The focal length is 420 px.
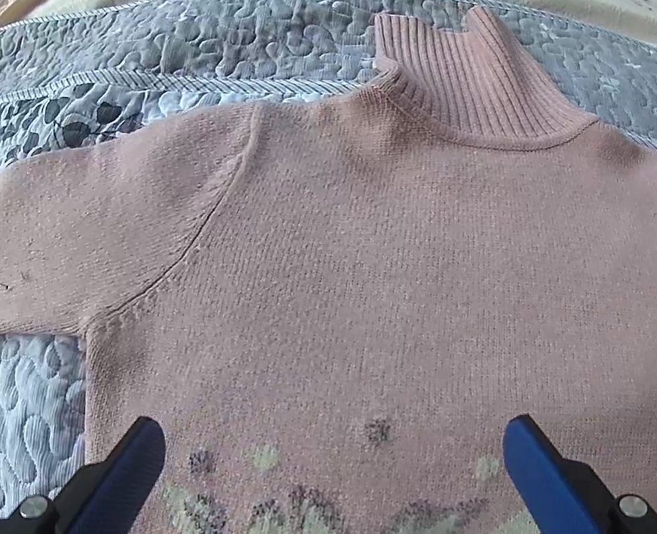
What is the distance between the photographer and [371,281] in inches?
8.77

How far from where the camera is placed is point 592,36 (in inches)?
12.61

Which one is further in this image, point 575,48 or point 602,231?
point 575,48

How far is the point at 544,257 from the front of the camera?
0.224 m

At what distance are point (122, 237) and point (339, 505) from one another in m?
0.200

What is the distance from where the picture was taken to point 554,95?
0.906ft

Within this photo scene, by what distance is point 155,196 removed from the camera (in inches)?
9.82

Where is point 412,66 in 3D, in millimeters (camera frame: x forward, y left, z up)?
(303, -67, 164)

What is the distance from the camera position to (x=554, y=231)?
0.232 meters

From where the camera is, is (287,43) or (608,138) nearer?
(608,138)

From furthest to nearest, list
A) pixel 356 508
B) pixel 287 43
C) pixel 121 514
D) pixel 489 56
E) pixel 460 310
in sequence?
pixel 287 43 → pixel 489 56 → pixel 460 310 → pixel 356 508 → pixel 121 514

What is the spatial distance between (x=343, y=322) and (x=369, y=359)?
0.077 ft

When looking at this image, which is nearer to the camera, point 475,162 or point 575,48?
point 475,162

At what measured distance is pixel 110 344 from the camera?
8.00 inches

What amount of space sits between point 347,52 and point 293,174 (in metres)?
0.151

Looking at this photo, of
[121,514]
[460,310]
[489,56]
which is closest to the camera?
[121,514]

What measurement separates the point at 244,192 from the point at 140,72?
171 millimetres

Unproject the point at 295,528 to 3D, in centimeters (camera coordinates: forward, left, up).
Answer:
(16.2, 1.6, -11.9)

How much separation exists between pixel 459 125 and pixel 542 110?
7.4 cm

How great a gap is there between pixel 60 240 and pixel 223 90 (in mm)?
172

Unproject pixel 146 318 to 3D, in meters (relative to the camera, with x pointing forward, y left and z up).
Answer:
(0.213, 0.101, -0.027)

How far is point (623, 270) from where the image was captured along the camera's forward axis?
213mm

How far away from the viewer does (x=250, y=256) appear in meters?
0.231
